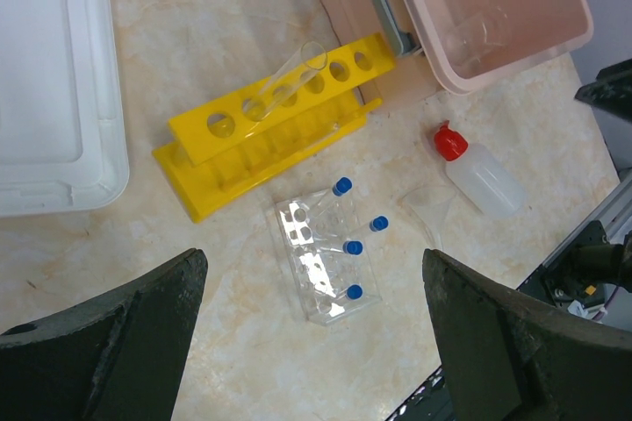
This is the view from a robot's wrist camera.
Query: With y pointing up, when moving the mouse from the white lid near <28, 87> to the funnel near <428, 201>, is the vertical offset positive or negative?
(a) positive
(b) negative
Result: b
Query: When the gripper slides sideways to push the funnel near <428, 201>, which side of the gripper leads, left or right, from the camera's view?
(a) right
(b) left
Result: a
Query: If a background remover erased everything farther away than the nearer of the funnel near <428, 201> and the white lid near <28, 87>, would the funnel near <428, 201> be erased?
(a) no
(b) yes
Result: b
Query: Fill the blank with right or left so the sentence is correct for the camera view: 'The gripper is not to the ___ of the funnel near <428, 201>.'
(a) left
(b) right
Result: b
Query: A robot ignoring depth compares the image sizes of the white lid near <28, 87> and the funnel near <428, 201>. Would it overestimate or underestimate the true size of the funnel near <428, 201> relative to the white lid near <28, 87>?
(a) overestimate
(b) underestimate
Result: b
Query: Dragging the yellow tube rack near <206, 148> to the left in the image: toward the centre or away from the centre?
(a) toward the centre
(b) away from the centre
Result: b
